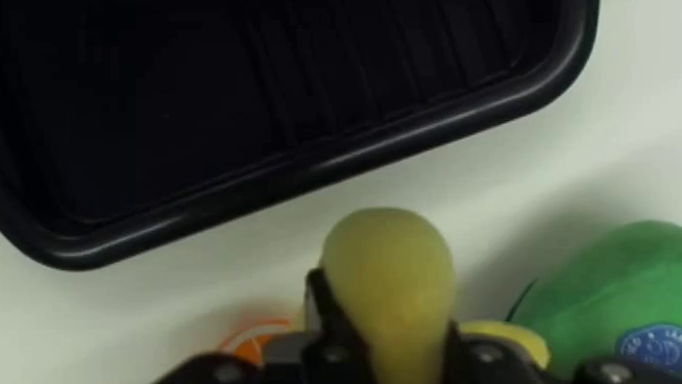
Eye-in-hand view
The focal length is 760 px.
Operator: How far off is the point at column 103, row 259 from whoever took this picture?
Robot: approx. 29.1 cm
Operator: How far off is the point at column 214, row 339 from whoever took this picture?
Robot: approx. 31.9 cm
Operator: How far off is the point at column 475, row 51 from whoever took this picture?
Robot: approx. 31.1 cm
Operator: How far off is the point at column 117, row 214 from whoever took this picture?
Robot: approx. 30.9 cm
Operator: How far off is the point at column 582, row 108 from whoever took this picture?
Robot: approx. 32.2 cm
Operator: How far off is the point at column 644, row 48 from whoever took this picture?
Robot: approx. 32.1 cm
